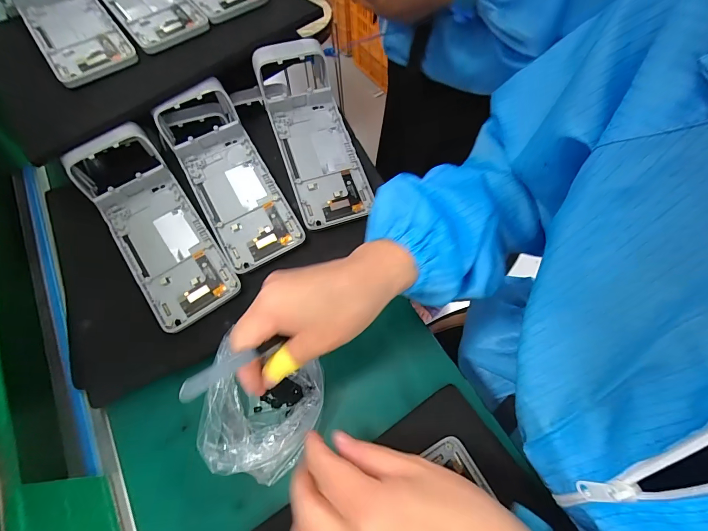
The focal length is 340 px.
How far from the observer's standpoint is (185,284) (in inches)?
13.03

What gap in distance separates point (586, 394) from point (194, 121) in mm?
455

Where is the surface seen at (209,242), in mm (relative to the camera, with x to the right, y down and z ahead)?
(-148, -24, 348)

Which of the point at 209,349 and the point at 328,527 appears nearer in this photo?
the point at 328,527

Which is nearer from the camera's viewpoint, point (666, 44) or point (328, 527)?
point (666, 44)

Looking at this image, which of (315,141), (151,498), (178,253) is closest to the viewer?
(151,498)

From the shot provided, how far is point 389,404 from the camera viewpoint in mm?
307

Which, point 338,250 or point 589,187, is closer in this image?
point 589,187

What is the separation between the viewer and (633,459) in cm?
16.5

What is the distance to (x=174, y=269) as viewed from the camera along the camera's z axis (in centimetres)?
33.6

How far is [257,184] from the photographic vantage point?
0.37 metres

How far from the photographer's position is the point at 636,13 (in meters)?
0.16

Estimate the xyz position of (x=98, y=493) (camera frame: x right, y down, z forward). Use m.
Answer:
(-0.200, 0.178, 0.266)

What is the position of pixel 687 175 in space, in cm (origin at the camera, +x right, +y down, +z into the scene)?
(15.2, -4.1, 15.5)

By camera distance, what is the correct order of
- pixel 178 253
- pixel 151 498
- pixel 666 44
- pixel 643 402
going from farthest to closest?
pixel 178 253 → pixel 151 498 → pixel 643 402 → pixel 666 44

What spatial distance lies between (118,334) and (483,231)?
34.3 centimetres

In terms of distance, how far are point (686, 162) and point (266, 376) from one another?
0.26 metres

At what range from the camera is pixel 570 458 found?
0.20 m

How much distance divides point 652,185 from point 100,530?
414 mm

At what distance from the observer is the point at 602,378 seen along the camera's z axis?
0.19 meters

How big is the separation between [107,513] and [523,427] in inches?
12.64

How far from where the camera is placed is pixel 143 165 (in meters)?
0.39

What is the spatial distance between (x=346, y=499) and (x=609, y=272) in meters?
0.18
